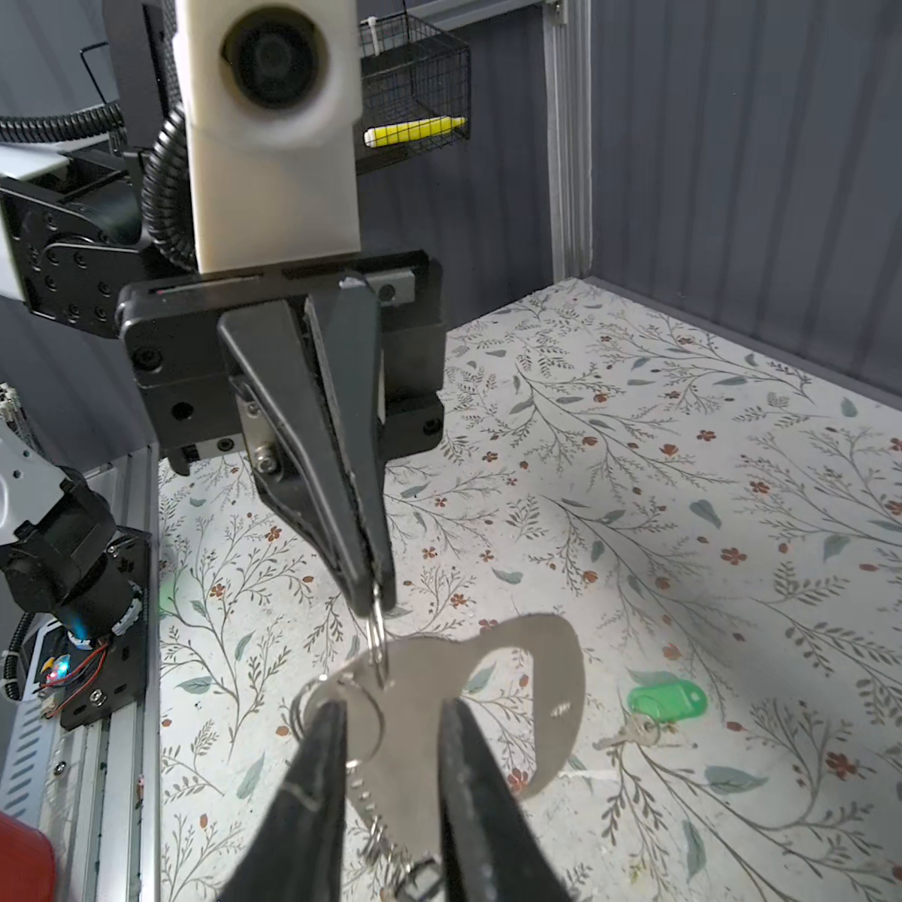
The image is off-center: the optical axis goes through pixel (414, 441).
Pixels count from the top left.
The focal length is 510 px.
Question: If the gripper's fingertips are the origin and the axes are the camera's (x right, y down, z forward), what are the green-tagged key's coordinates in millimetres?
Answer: (182, 113, 239)

